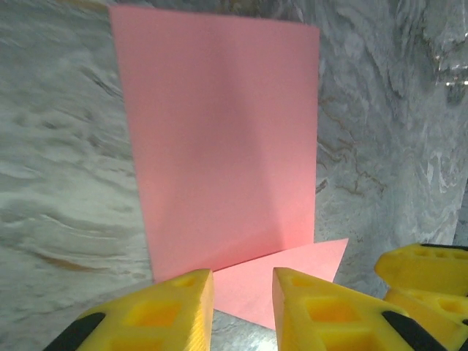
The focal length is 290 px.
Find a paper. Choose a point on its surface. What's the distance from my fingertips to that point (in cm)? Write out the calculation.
Where the fingertips would meet: pixel (241, 283), depth ≈ 9.3 cm
Paper: pixel (220, 88), depth ≈ 11.7 cm
Forward = object depth − fingertip depth = 11.7 − 9.3 = 2.4 cm
Right of the fingertips ≈ -0.8 cm
Down from the fingertips ≈ -7.1 cm
Distance = √(forward² + right² + down²) = √(2.4² + (-0.8)² + (-7.1)²) = 7.5 cm
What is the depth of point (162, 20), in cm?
9.6
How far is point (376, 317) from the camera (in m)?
0.060
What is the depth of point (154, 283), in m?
0.113
